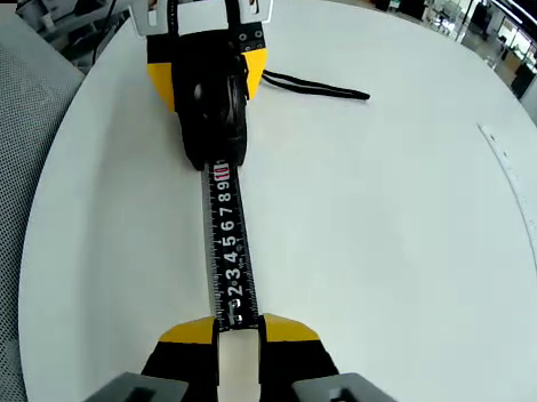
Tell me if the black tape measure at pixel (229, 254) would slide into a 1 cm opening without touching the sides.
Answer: no
